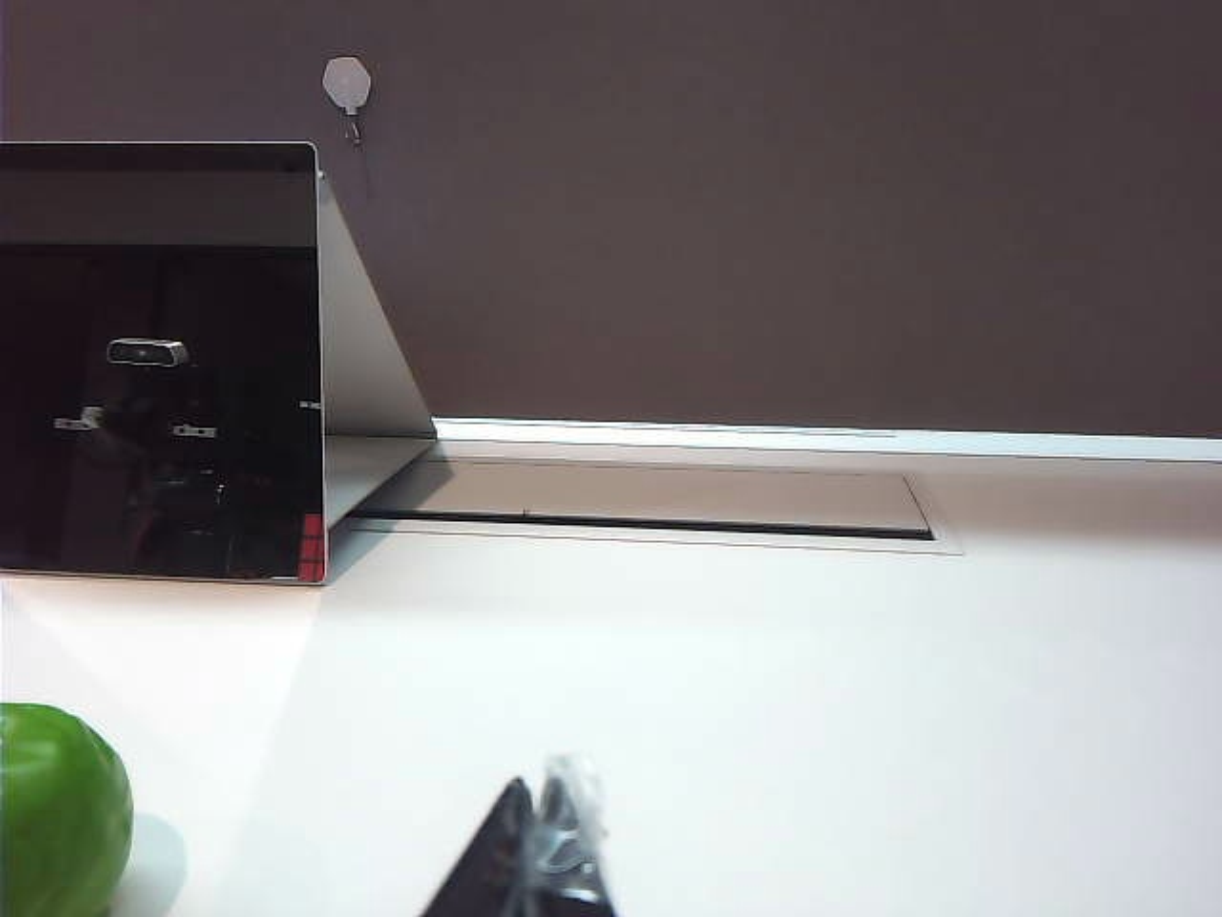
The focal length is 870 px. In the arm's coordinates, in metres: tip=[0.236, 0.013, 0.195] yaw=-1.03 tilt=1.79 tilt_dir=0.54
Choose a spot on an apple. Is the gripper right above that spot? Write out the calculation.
Apple: pixel (58, 812)
Going straight down, the gripper lands: below the image
Error right in the image: about -0.156 m
Error up in the image: about 0.121 m
Image right, in the arm's axes = (cos(yaw), sin(yaw)) = (cos(-1.03), sin(-1.03)) = (0.515, -0.857)
Image up, in the arm's axes = (-sin(yaw), cos(yaw)) = (0.857, 0.515)
Move = error right * image right + error up * image up = -0.156 * (0.515, -0.857) + 0.121 * (0.857, 0.515) = (0.023, 0.196) m
Goal = tip + move = (0.236, 0.013) + (0.023, 0.196) = (0.259, 0.209) m
Distance to move = sqrt(0.023^2 + 0.196^2) = 0.197 m
Lined up (within 0.02 m)? 0.197 >= 0.02, so no
